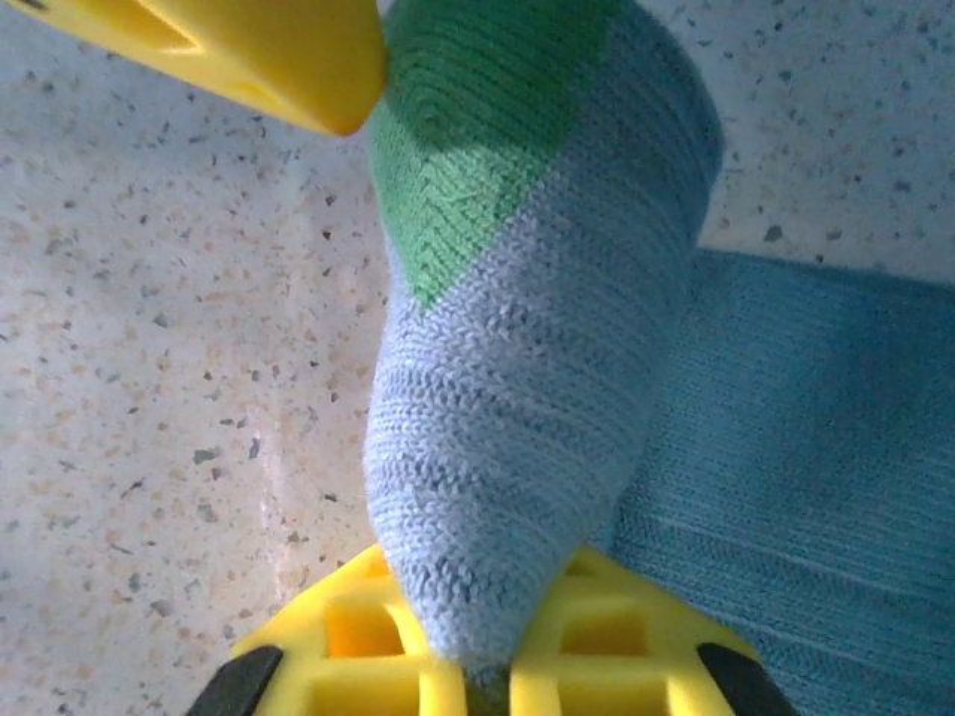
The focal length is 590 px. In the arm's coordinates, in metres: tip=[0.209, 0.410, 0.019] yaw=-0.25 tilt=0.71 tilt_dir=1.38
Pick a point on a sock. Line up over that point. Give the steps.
Sock: at (523, 418)
Going straight down, the gripper lands at: (492, 572)
Error right in the image ≈ 0.006 m
Error up in the image ≈ 0.021 m
Image right, in the arm's axes = (cos(yaw), sin(yaw)) = (cos(-0.25), sin(-0.25)) = (0.969, -0.247)
Image up, in the arm's axes = (-sin(yaw), cos(yaw)) = (0.247, 0.969)
Move = error right × image right + error up × image up = 0.006 × (0.969, -0.247) + 0.021 × (0.247, 0.969) = (0.011, 0.019) m
New position = tip + move = (0.209, 0.410) + (0.011, 0.019) = (0.220, 0.429) m
Distance to move = √(0.011² + 0.019²) = 0.022 m
Lined up before the move (within 0.02 m)? 0.022 ≥ 0.02, so no
